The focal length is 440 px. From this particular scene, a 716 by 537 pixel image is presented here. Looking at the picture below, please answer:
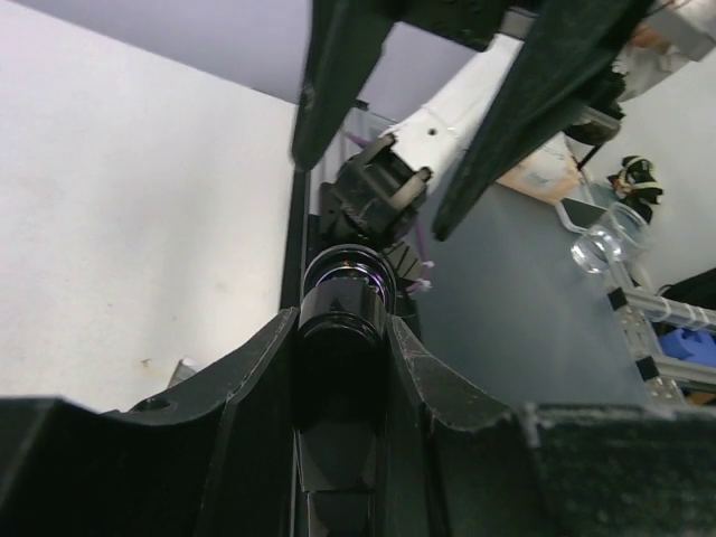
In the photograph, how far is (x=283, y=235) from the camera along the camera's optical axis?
496 mm

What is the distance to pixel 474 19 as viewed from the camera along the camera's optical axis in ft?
0.509

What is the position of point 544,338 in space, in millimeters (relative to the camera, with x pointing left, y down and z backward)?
(-252, 87, -586)

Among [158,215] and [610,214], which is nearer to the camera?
[158,215]

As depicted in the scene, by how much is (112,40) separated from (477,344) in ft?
1.946

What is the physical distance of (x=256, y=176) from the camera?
0.527 m

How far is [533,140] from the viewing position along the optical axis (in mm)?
145

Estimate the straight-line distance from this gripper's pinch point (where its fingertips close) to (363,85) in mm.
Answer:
87

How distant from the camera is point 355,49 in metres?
0.142

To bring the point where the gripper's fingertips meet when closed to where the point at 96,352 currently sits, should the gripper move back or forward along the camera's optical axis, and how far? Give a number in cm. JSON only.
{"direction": "forward", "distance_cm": 20.1}

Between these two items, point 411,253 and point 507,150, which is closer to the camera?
point 507,150

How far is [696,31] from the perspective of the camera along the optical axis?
0.590 metres

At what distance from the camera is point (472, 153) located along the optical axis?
0.405 feet

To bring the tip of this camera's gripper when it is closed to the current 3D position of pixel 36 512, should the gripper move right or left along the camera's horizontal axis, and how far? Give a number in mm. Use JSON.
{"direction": "left", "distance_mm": 16}

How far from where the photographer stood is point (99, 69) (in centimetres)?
51.5

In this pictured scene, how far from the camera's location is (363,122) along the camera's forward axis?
2.247 ft

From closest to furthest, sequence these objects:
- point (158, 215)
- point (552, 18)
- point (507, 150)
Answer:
1. point (552, 18)
2. point (507, 150)
3. point (158, 215)

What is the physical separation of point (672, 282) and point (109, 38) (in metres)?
2.415

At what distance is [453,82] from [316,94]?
0.307 metres

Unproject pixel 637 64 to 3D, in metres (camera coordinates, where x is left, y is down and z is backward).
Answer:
(-0.759, -0.564, -1.171)

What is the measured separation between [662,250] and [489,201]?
1.950 meters

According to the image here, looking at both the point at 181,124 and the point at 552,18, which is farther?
the point at 181,124

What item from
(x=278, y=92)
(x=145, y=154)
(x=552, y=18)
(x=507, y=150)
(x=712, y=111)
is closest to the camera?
(x=552, y=18)

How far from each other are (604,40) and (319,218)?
0.422 m

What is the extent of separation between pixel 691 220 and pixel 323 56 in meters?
2.509

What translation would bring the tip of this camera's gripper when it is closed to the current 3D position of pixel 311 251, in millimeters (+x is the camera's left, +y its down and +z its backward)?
(44, -42, -345)

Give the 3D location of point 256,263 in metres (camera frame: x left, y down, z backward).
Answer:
(0.103, -0.010, -0.460)
